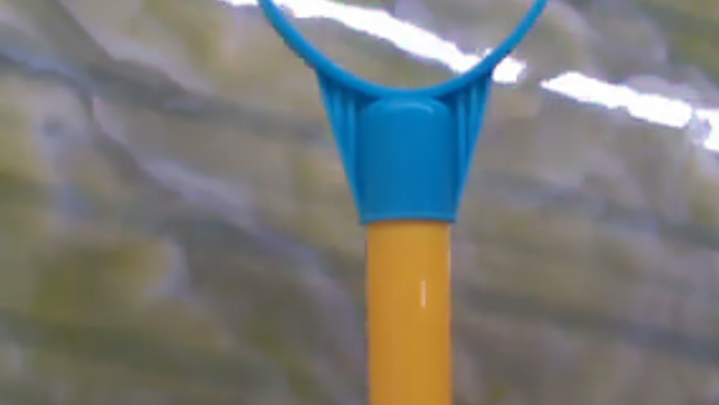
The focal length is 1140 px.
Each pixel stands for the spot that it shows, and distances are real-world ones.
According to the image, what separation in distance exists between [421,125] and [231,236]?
0.624ft

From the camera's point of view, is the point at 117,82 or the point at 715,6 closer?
the point at 117,82

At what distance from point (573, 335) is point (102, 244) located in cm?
14.6

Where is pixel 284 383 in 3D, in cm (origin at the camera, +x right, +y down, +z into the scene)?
(-2.2, 5.3, 33.3)

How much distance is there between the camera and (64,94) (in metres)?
0.350

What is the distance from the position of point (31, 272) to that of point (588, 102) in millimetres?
188

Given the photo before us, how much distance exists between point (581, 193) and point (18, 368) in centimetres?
18.2

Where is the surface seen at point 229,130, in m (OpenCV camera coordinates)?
(-0.040, -0.022, 0.357)

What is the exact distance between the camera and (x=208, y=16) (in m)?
0.369

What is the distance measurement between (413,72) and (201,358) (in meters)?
0.118

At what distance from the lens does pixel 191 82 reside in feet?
1.182

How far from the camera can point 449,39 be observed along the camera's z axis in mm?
385

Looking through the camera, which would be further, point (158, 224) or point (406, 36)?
point (406, 36)

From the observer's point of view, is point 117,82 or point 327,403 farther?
point 117,82

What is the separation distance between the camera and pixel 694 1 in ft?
1.351

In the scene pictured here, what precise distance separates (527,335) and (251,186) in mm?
97

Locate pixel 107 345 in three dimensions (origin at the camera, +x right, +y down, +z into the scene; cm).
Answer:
(-7.1, 4.0, 32.7)

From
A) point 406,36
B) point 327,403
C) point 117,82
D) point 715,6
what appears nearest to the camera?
point 327,403

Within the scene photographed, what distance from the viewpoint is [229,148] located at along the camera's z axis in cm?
35.5

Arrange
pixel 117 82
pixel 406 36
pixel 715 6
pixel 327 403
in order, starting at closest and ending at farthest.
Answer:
1. pixel 327 403
2. pixel 117 82
3. pixel 406 36
4. pixel 715 6

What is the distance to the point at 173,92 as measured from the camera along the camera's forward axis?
1.173 ft

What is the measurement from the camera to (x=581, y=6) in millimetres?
401

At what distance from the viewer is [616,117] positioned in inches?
15.28
